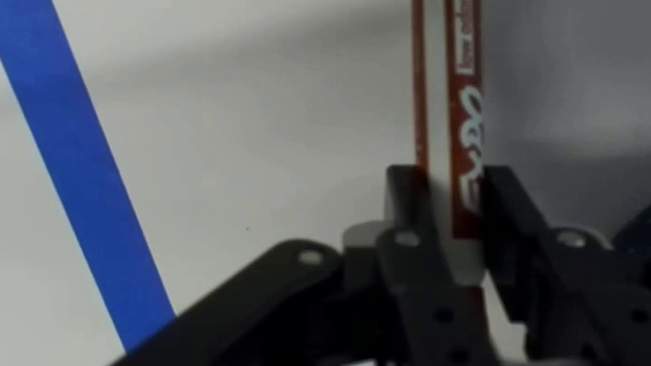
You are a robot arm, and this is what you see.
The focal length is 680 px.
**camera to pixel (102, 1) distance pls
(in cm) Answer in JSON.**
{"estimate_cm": 19.3}

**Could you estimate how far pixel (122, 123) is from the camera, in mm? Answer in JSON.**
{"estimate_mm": 209}

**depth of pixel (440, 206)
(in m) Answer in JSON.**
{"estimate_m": 0.160}

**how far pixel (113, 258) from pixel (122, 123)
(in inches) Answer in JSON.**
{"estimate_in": 1.9}

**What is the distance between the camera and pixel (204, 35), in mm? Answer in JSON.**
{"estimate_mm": 195}

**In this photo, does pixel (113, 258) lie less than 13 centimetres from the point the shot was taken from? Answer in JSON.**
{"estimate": false}

